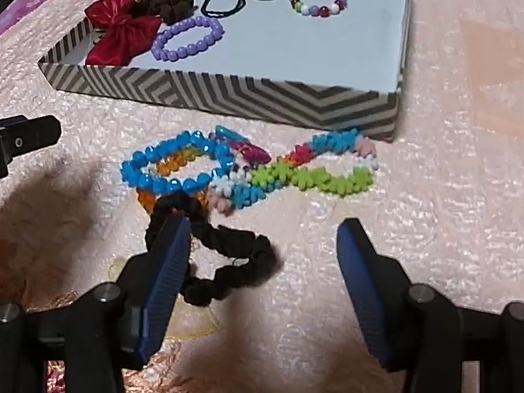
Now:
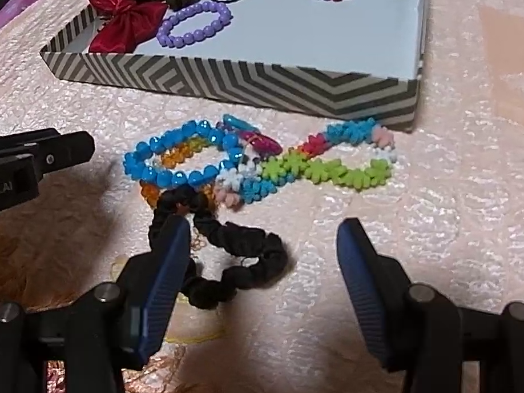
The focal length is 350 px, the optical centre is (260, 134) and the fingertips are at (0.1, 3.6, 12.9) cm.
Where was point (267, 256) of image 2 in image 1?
[257, 256]
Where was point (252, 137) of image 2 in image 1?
[242, 147]
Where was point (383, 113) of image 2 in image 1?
[365, 124]
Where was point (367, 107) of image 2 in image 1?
[350, 118]
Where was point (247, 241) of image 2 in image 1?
[238, 243]
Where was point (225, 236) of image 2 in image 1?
[218, 238]
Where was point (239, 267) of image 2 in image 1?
[231, 267]
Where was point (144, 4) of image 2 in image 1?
[138, 18]
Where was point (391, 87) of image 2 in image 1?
[373, 100]
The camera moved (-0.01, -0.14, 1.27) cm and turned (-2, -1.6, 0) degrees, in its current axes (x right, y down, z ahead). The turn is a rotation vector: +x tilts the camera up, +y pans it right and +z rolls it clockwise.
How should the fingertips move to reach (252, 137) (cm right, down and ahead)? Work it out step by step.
Same point in image 1: (242, 147)
Lens distortion: small
Without the rotation = (242, 147) rotated by (2, 1.6, 0) degrees = (252, 135)
Parallax in y = 135 - 137 = -2 px, too small to triangulate
Estimated depth ≈ 19.3 cm
Right of the camera = (x - centre x) · depth / focal length = (252 - 260) · 19.3 / 350 = -0.4 cm
Down from the camera = (y - centre y) · depth / focal length = (137 - 134) · 19.3 / 350 = 0.2 cm
From the fingertips = (right, down, depth) - fingertips = (-0.4, 0.2, 19.3) - (0.1, 3.6, 12.9) = (-0.5, -3.4, 6.4) cm
Between the fingers? no
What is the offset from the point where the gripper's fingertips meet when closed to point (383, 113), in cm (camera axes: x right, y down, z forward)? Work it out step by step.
Same point in image 1: (365, 124)
Lens distortion: small
Without the rotation = (365, 124) rotated by (2, 1.6, 0) degrees = (376, 112)
Parallax in x = 376 - 383 = -7 px, too small to triangulate
Estimated depth ≈ 17.8 cm
Right of the camera ≈ 6.6 cm
Down from the camera ≈ -1.1 cm
From the fingertips = (right, down, depth) - fingertips = (6.6, -1.1, 17.8) - (0.1, 3.6, 12.9) = (6.5, -4.7, 4.9) cm
Between the fingers? no
